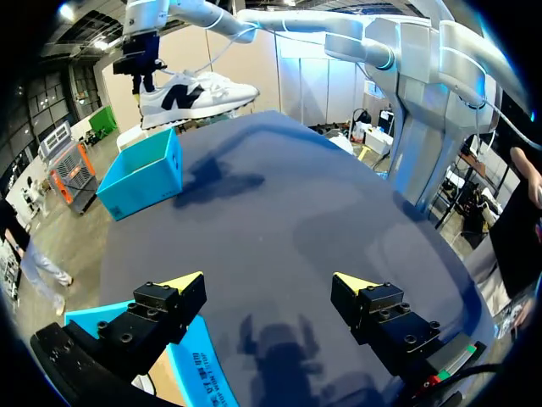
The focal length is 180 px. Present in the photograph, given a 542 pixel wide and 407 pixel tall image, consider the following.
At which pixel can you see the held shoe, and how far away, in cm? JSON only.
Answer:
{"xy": [199, 91], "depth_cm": 29.4}

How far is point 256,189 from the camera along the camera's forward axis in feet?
1.739

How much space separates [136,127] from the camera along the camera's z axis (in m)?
1.685

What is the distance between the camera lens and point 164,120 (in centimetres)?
31.8

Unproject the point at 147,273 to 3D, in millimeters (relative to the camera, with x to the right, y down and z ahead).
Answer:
(-301, 163, 347)

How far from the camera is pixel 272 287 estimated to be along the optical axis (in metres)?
0.325

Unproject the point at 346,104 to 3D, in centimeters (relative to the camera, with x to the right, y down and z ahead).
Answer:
(129.7, -172.8, 244.7)

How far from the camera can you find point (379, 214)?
1.394 feet

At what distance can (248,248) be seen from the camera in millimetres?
390

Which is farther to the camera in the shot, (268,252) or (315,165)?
(315,165)

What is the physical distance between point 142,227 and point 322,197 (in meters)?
0.551

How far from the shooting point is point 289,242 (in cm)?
39.5

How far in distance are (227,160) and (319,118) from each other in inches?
94.78

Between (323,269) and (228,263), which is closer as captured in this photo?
(323,269)

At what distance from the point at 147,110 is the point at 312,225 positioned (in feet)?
1.590

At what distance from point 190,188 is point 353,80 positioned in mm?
3044

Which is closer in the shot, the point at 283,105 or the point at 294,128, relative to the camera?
the point at 294,128

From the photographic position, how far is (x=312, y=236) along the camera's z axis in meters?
0.399
